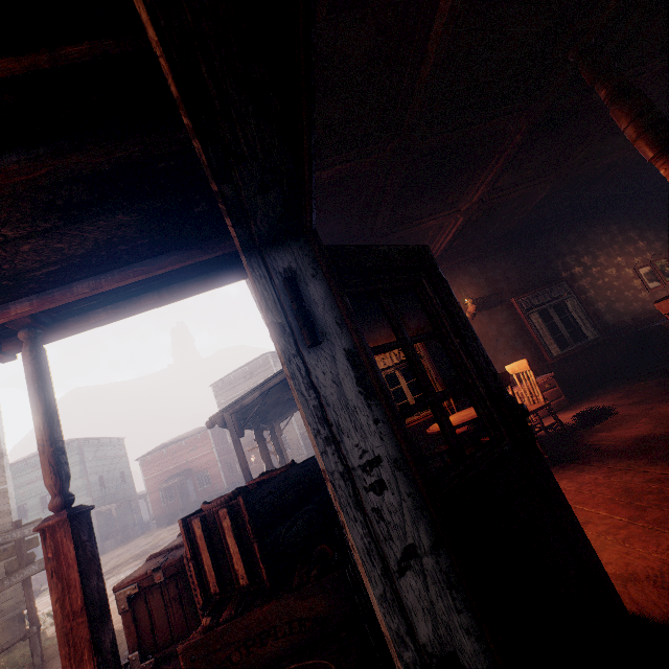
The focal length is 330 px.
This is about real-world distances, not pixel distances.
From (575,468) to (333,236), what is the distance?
13.7 ft

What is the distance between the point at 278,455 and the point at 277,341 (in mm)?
14413

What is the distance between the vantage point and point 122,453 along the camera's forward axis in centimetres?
4022

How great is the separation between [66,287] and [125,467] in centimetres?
4543

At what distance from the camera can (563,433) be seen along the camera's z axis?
4.99 m

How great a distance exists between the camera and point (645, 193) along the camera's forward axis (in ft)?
29.4

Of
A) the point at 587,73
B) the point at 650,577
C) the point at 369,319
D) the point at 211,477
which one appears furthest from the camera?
the point at 211,477

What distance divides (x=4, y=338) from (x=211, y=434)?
33807 millimetres

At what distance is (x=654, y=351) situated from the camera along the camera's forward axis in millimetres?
7457

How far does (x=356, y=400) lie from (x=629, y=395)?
640 cm

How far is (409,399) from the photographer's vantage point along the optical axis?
7.05 metres

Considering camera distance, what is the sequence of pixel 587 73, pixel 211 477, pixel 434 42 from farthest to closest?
pixel 211 477 → pixel 587 73 → pixel 434 42

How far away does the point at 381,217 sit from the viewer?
5.07m

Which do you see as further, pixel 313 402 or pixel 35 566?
pixel 35 566

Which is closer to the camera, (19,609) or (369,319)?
(369,319)

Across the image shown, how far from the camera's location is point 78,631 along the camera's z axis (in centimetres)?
290

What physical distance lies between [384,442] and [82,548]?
3.58 meters

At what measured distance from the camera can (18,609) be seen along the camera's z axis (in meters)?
11.0

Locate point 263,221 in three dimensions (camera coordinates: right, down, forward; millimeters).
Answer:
(-263, -423, 1249)

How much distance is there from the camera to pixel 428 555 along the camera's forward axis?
1.10 meters

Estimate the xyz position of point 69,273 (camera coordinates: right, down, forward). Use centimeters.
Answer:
(-271, -62, 342)

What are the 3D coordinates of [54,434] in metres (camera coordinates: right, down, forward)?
(-2.86, 1.02, 3.42)

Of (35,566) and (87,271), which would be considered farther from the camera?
(35,566)
